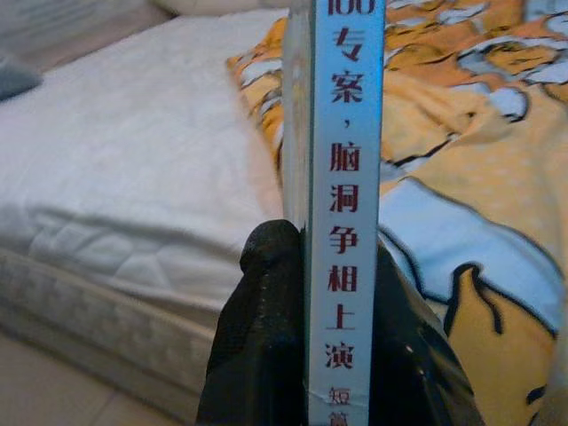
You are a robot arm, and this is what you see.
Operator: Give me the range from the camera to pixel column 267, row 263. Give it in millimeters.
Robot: 75
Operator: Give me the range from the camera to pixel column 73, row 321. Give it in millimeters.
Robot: 629
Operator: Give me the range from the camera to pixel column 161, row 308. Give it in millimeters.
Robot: 445
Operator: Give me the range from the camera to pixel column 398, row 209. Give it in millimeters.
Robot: 285
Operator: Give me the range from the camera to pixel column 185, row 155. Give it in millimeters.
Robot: 535
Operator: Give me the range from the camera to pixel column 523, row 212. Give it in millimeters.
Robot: 289
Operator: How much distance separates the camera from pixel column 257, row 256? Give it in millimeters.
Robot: 79
